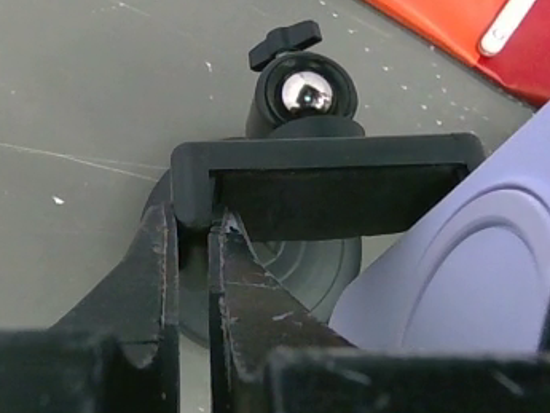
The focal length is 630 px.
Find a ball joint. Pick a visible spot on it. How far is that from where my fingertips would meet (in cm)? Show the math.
Where the fingertips would meet: pixel (198, 224), depth ≈ 14.9 cm
Ball joint: pixel (298, 94), depth ≈ 16.3 cm
Forward = object depth − fingertip depth = 16.3 − 14.9 = 1.4 cm
Right of the fingertips ≈ 2.6 cm
Down from the fingertips ≈ -3.2 cm
Distance = √(forward² + right² + down²) = √(1.4² + 2.6² + (-3.2)²) = 4.4 cm
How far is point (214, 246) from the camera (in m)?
0.117
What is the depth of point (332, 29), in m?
0.365
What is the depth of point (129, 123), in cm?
35.0
